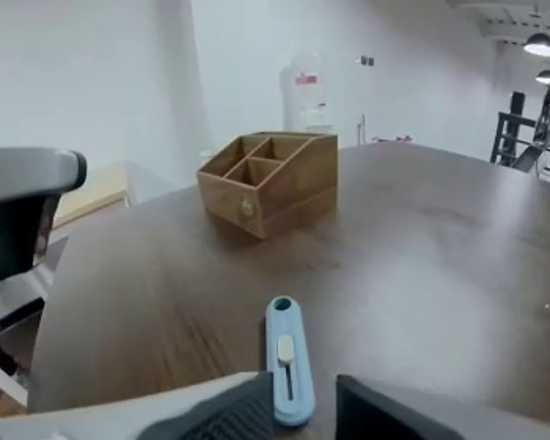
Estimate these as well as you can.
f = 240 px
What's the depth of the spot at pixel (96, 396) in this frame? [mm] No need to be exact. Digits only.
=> 129
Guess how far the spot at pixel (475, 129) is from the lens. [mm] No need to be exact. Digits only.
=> 3836
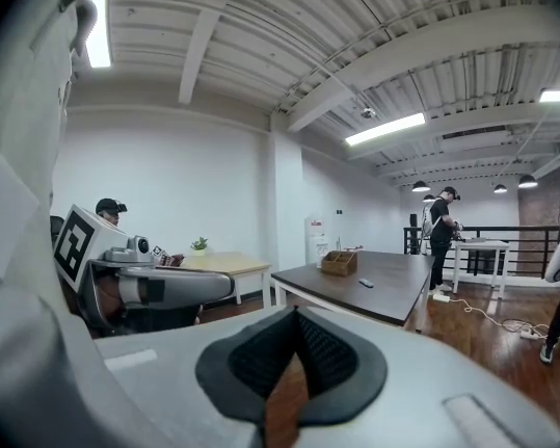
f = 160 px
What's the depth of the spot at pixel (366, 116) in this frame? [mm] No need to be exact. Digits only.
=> 1604
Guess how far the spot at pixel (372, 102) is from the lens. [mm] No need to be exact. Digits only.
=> 1858
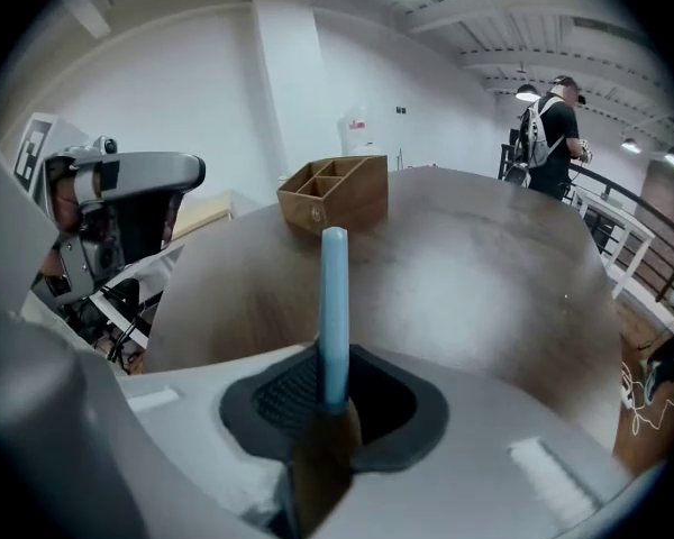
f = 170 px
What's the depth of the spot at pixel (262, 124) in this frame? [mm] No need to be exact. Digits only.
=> 1196
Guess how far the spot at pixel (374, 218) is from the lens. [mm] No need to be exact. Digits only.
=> 294
